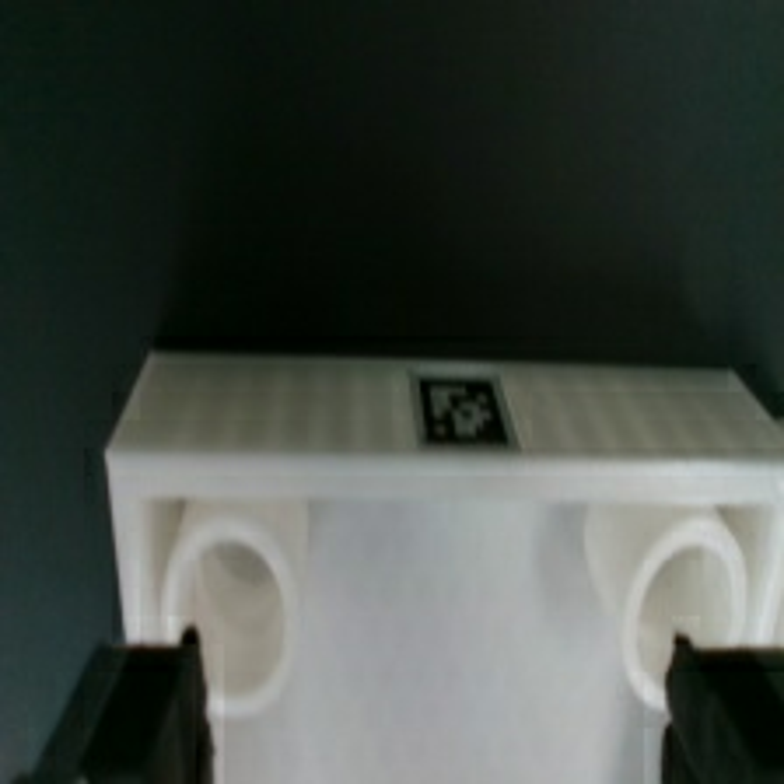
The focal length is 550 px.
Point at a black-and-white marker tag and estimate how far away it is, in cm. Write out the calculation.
Location: (463, 407)
Endpoints: (418, 411), (505, 411)
Size in pixels = 505 - 418 = 87 px
Actual size ≈ 2.2 cm
Depth = focal length × actual size / size in pixels = 550 × 2.2 / 87 = 13.9 cm
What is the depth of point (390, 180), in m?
0.140
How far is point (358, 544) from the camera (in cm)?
16.2
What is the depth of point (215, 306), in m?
0.145
